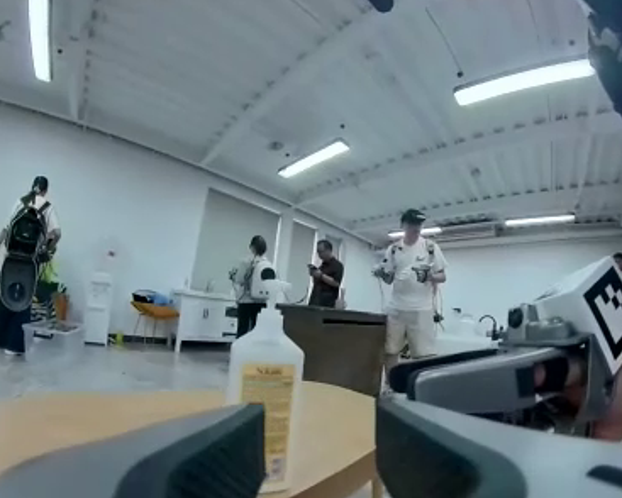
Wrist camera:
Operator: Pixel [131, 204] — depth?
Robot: Approximately 3.03 meters
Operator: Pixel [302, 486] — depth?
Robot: Approximately 0.27 meters
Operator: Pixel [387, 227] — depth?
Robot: Approximately 5.16 meters
